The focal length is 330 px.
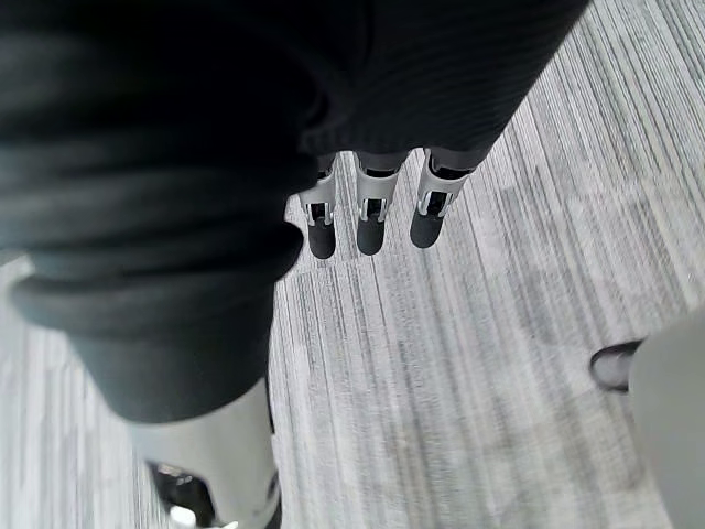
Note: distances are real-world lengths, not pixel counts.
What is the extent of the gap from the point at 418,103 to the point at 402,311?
1.801ft

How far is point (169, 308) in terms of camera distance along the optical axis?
0.049 meters

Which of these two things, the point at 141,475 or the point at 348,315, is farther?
the point at 141,475

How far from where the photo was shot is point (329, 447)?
2.036 feet

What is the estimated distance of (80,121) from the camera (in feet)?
0.119

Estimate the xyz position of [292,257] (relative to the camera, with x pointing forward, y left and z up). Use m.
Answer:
(0.066, 0.010, 0.004)

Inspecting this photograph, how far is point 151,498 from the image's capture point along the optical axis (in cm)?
77.0

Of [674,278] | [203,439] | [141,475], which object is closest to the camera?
[203,439]

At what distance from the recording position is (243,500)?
0.069 metres

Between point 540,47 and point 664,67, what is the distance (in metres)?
0.696

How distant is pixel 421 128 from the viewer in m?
0.083

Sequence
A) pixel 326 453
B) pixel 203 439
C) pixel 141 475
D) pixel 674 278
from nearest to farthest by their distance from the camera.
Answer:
pixel 203 439 < pixel 674 278 < pixel 326 453 < pixel 141 475

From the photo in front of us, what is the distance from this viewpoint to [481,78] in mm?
62

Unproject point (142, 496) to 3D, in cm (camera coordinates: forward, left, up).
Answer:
(78.2, 47.5, -51.6)

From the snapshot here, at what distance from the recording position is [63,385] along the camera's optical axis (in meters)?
0.947

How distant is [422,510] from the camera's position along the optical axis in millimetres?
549

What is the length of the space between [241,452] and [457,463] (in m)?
0.577

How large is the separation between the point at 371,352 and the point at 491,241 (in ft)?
0.933

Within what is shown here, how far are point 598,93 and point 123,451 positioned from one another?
1.238 metres

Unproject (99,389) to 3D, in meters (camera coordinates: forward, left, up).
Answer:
(0.060, 0.044, -0.020)

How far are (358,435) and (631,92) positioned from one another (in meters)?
0.725

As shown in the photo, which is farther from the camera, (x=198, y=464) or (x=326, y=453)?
(x=326, y=453)

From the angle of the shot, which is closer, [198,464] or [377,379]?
[198,464]
